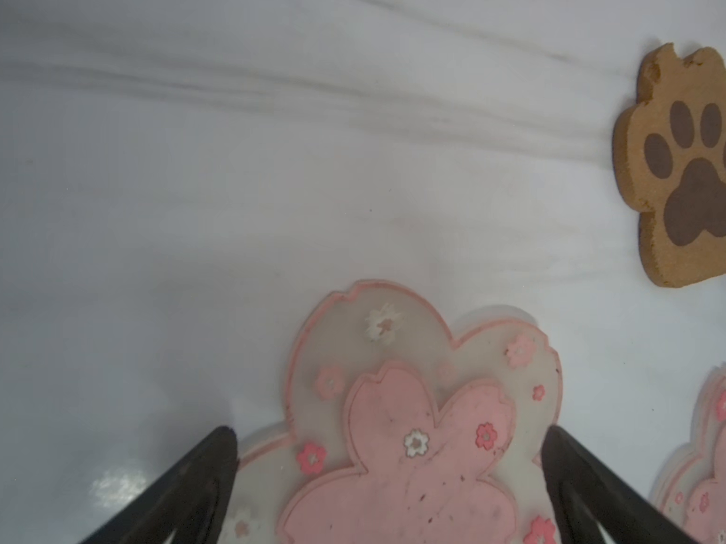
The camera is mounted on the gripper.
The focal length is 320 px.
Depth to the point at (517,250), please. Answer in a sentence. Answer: The depth of the point at (517,250) is 13.4 cm.
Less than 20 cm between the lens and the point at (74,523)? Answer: yes
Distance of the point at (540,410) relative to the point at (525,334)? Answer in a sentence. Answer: A straight line from the point at (525,334) to the point at (540,410) would be 3.4 cm long.
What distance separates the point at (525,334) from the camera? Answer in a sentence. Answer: The range from the camera to the point at (525,334) is 13.6 cm.
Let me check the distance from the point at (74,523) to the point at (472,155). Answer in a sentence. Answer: A string stretched from the point at (74,523) to the point at (472,155) would measure 16.9 cm.
